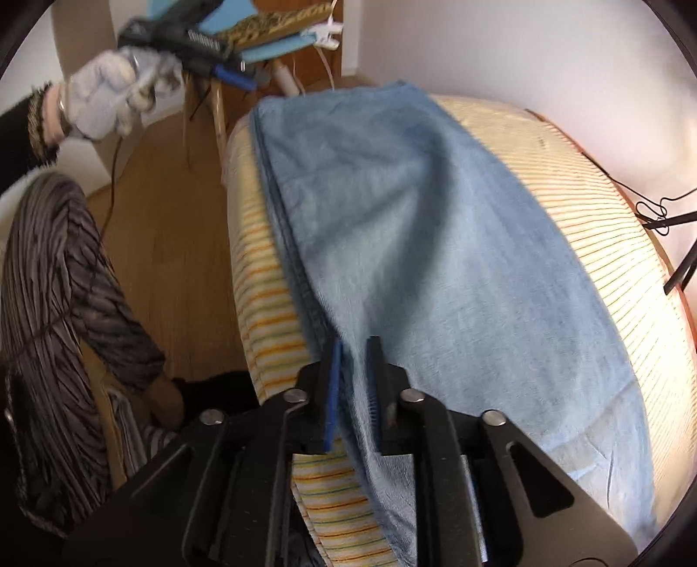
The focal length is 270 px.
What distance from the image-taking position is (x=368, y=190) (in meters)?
0.19

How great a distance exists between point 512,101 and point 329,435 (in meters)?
0.76

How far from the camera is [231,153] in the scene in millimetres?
254

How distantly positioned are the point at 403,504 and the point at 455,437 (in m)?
0.07

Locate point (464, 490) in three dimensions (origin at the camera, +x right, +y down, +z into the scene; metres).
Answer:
(0.025, 0.047, 0.043)

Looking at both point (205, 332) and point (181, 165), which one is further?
point (181, 165)

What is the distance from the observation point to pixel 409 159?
21.5 centimetres

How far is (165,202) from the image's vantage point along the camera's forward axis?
2.484 ft

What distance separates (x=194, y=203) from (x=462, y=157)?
2.663 ft

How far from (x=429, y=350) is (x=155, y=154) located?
137.7 centimetres

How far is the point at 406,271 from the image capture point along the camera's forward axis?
0.16m

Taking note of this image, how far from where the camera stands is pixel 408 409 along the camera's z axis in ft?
0.25

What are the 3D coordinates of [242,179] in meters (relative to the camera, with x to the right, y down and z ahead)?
(-0.094, -0.086, 0.212)

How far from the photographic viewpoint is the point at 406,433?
0.07 m

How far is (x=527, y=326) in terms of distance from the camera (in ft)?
0.47

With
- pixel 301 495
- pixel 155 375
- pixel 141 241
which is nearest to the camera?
pixel 301 495

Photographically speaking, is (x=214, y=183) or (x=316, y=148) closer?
(x=316, y=148)

